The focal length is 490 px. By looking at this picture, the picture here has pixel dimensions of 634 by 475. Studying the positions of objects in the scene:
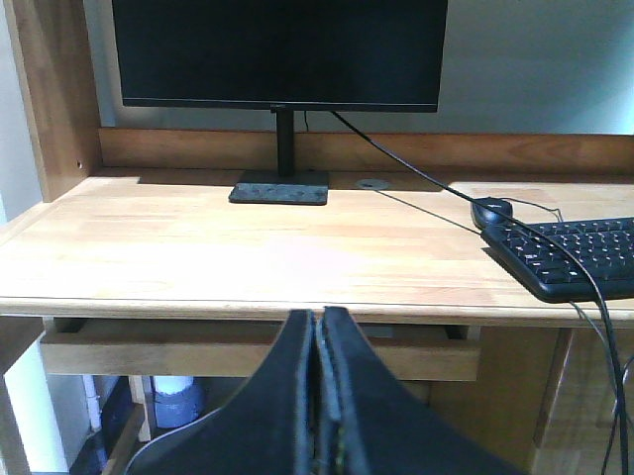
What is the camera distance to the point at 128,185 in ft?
3.056

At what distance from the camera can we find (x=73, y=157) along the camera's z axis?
2.999ft

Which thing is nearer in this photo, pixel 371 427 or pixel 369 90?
pixel 371 427

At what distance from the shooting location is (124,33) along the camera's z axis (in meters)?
0.798

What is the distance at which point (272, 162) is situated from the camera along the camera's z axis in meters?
1.030

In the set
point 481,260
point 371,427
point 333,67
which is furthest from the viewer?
point 333,67

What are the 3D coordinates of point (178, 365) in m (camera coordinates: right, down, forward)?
(-0.171, 0.178, 0.602)

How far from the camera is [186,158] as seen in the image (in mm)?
1036

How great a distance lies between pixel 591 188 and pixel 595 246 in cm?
37.4

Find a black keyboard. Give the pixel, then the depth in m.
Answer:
(575, 252), 0.626 m

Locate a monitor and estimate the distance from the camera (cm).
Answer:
[278,50], 80.6 cm

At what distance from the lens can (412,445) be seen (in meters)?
0.065

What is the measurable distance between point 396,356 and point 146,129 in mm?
711

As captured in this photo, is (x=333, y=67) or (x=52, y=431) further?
(x=52, y=431)

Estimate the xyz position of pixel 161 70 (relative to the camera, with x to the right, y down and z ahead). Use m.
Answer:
(-0.262, -0.251, 0.824)

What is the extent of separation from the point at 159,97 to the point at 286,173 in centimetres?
27.3

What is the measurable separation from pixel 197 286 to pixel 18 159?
0.485 metres

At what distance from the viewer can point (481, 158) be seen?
1.036 meters

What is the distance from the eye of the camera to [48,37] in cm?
80.9
